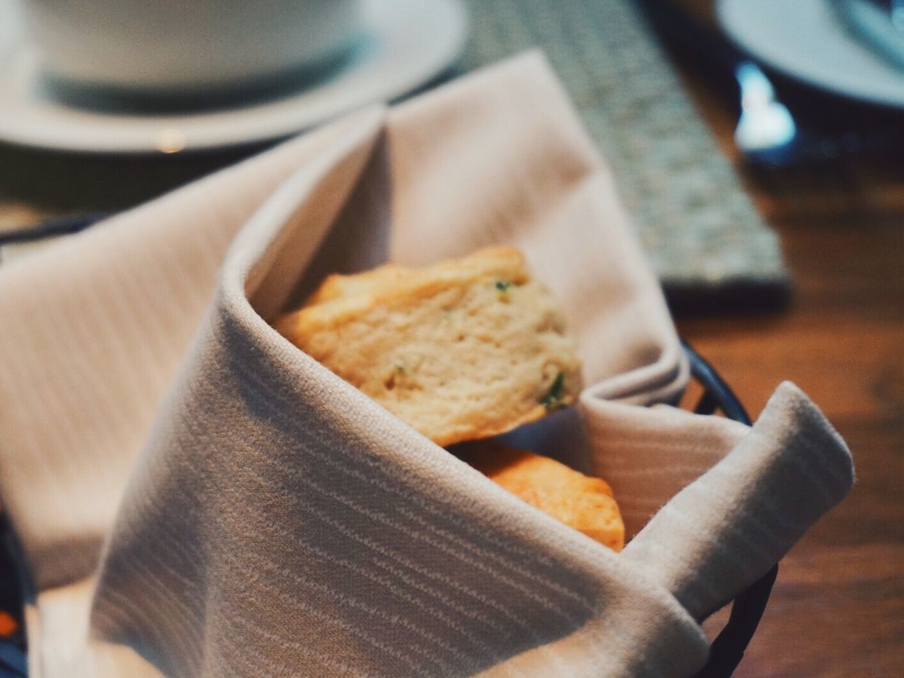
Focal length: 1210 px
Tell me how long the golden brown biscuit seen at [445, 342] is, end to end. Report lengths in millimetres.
63 mm
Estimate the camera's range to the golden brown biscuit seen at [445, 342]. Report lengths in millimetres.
256 mm
